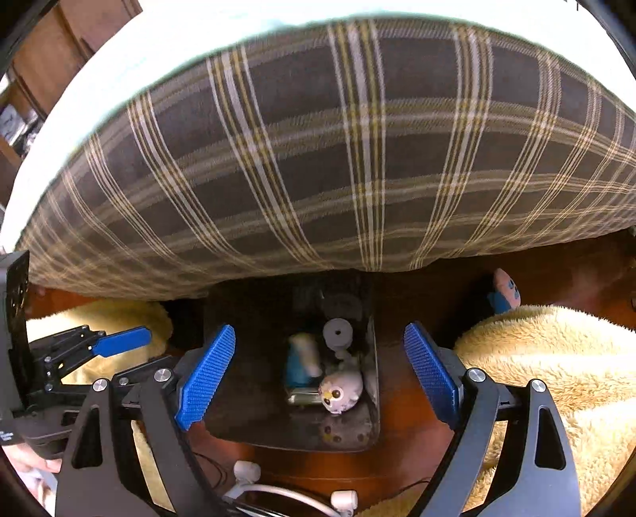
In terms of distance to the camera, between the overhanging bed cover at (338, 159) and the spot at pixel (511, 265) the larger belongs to the spot at pixel (511, 265).
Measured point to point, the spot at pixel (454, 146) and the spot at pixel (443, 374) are 8cm apart.
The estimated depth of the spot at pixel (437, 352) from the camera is 8cm.
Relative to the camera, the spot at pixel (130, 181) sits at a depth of 8cm.
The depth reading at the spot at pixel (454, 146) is 7cm.
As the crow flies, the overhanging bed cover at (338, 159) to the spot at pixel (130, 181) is 9cm.
